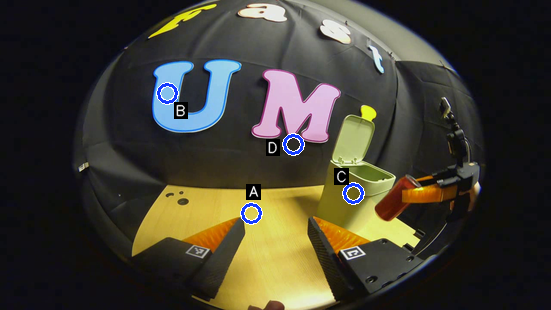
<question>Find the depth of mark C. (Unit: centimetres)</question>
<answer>33.1</answer>
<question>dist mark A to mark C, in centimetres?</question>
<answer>37.8</answer>
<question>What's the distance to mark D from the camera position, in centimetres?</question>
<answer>58.5</answer>
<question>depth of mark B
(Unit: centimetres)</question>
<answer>33.2</answer>
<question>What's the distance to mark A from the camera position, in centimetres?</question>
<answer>49.5</answer>
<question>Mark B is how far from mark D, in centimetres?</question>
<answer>57.4</answer>
